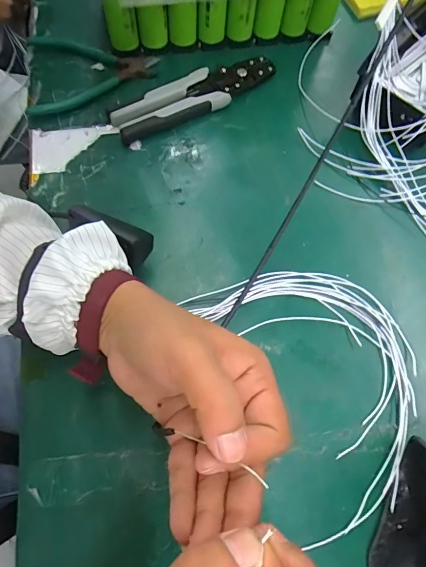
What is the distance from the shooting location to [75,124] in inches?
15.83

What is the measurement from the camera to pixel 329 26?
467 millimetres

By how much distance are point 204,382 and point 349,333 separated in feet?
0.650

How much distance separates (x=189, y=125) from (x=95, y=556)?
39.5 cm

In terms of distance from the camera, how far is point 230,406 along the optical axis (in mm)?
173

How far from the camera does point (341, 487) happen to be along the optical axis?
28.5 cm

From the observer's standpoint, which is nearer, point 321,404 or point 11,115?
point 321,404

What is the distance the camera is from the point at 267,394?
0.199 meters

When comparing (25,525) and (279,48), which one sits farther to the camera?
(279,48)

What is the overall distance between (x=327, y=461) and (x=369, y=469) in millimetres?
32

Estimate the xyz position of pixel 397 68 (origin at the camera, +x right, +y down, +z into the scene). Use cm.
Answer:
(21.2, -24.7, 42.9)

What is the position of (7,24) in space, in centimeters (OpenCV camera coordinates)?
(-31.9, -40.3, 58.1)

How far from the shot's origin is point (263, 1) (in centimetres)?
43.3

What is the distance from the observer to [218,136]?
405 mm

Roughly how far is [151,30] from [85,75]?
0.116 meters

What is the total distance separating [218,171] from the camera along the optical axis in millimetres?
391

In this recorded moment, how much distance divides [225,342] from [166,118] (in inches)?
11.39

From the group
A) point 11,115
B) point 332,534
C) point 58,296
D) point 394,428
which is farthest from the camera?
point 11,115

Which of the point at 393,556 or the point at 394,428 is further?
the point at 394,428

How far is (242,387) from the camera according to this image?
201 mm

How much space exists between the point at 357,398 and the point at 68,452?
0.768ft

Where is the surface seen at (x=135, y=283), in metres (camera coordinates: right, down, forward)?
(-0.051, 0.000, 0.247)

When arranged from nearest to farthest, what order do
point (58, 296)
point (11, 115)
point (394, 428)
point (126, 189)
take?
point (58, 296)
point (394, 428)
point (126, 189)
point (11, 115)
